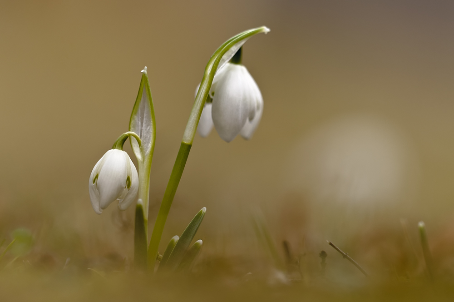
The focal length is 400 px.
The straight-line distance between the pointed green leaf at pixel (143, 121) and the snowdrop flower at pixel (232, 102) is 1.0 inches.
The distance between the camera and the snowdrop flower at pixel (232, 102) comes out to 4.6 inches.
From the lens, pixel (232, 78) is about 4.6 inches away.
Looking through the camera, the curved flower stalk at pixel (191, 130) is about 4.4 inches away.
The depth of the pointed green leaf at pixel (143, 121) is 4.6 inches.
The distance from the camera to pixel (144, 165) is 4.4 inches.
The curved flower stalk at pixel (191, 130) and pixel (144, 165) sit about 0.7 inches from each other.
